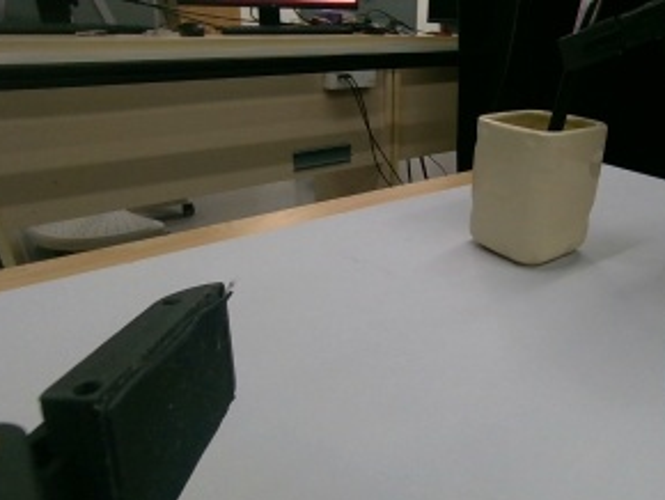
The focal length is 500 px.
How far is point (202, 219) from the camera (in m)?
2.11
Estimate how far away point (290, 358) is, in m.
0.29
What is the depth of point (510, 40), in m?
1.35
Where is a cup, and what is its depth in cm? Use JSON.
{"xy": [537, 166], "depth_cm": 36.1}
